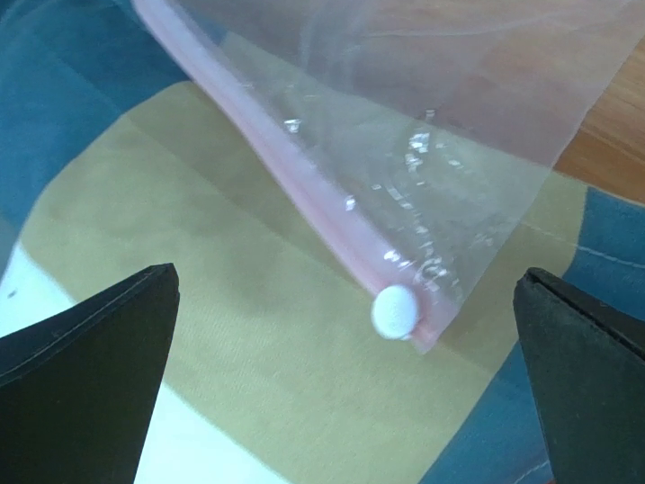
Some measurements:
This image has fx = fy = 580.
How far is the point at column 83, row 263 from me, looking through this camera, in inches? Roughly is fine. 10
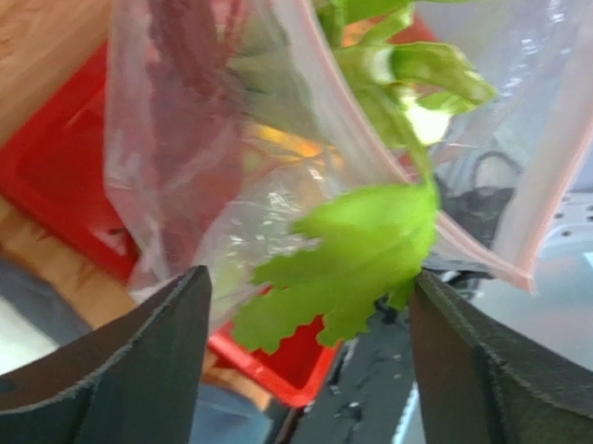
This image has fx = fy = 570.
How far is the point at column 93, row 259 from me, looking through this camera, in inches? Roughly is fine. 15
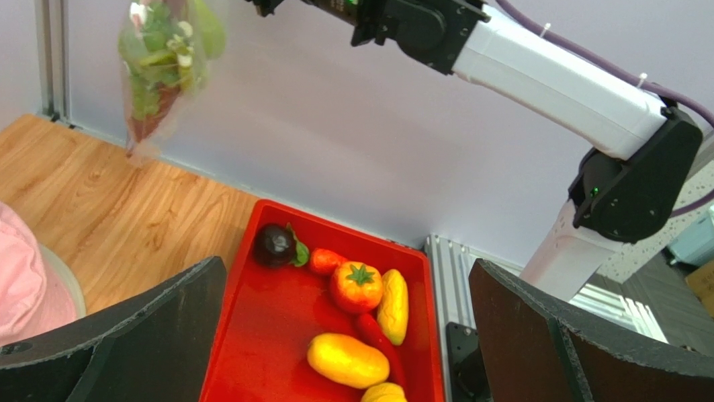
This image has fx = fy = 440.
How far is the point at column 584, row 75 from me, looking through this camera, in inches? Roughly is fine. 15
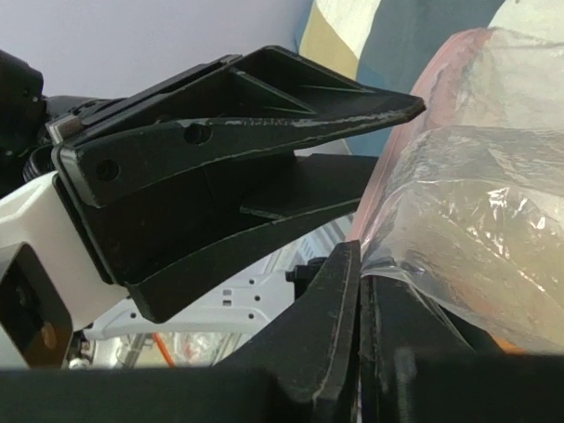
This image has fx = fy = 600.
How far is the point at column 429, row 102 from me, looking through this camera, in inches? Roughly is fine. 9
